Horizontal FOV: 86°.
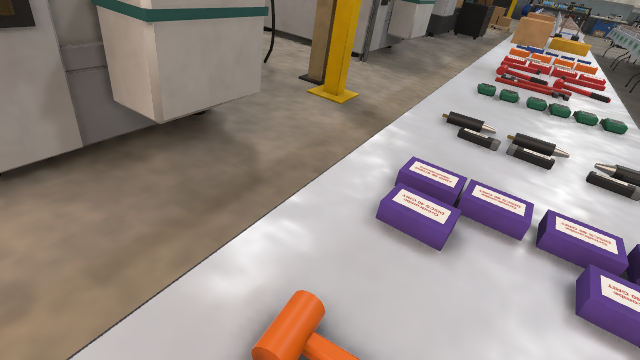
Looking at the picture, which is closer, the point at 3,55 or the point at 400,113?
the point at 3,55

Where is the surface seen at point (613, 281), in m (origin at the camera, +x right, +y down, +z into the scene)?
(0.463, 0.160, 0.540)

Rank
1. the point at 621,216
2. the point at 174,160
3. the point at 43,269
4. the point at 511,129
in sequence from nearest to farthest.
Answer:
1. the point at 621,216
2. the point at 511,129
3. the point at 43,269
4. the point at 174,160

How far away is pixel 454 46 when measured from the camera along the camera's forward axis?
286.82 inches

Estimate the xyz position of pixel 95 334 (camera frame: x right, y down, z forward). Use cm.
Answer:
(-74.0, 50.9, 112.8)

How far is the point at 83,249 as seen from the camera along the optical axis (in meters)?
1.409

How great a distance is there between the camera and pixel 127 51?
5.361ft

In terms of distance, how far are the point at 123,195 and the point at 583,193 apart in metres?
1.868

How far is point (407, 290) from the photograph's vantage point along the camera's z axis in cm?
51.8

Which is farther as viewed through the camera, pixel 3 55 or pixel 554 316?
pixel 3 55

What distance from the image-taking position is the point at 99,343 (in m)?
0.387

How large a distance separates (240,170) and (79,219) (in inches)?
32.94

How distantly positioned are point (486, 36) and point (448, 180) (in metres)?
10.711

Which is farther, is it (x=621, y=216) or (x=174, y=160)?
(x=174, y=160)

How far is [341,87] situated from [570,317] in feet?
10.260

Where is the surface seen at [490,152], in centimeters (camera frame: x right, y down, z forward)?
(49.8, -8.0, 100.1)

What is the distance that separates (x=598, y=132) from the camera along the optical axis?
131.4cm

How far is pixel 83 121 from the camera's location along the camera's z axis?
1809 mm

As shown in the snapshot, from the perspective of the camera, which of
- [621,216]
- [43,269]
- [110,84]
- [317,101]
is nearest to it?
[621,216]

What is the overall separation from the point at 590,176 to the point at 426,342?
30.71 inches

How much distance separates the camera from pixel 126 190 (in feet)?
5.778

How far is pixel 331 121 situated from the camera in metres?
2.912

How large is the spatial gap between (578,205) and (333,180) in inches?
23.33
